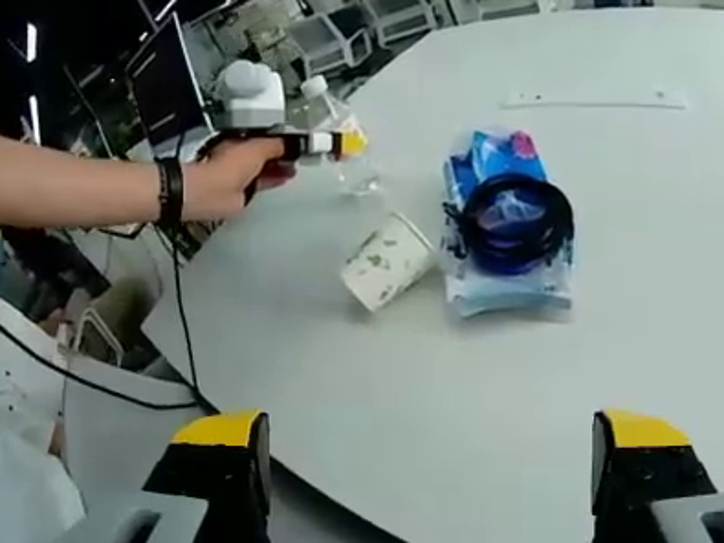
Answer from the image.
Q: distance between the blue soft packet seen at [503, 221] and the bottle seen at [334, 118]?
roughly 25.4cm
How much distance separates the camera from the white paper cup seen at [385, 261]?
roughly 34.3cm
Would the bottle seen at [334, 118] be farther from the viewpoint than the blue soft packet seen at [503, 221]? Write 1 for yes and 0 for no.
1
